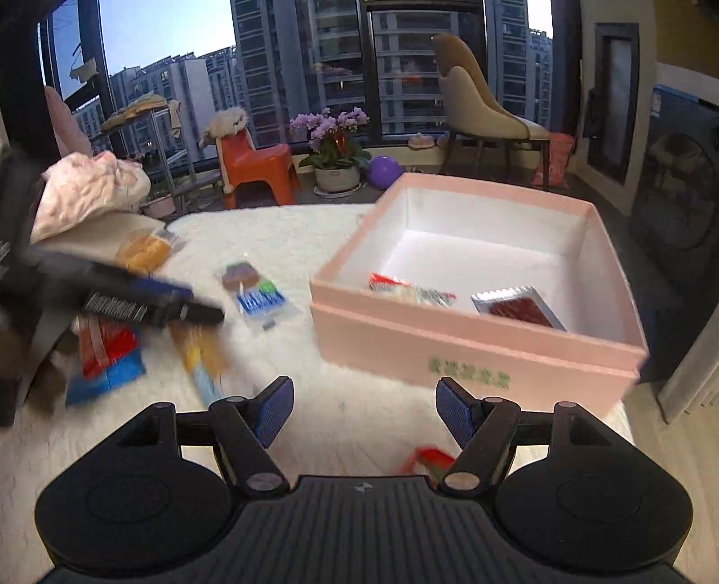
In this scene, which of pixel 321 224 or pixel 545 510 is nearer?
pixel 545 510

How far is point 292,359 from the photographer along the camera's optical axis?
9.29 inches

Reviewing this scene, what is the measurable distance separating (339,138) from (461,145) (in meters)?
0.717

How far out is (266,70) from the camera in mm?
1802

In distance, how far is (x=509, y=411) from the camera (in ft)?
0.282

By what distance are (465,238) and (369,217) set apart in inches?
5.19

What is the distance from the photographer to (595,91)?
132.8cm

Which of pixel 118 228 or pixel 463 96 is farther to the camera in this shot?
pixel 463 96

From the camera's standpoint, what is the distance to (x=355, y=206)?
421mm

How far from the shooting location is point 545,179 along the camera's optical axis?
150.0cm

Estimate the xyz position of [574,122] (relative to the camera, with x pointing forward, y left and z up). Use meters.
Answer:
(1.656, -1.392, 1.211)

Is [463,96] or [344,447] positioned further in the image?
[463,96]

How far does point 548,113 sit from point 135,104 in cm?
264.3

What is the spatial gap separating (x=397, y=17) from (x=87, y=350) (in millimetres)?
2193

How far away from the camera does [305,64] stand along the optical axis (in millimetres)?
1770

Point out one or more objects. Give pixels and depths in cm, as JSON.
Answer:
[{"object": "pink box", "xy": [472, 360], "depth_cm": 17.4}, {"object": "red packet", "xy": [429, 458], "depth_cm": 17.1}, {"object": "red-and-blue packet", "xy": [105, 355], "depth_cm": 21.5}, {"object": "bun", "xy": [146, 252], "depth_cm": 33.1}, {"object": "lollipop packet", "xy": [251, 288], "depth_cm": 29.3}, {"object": "white cloth", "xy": [299, 233], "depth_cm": 37.6}]

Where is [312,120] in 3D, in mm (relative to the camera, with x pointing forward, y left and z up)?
(1571, 274, 979)

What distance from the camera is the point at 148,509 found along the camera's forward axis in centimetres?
4.1
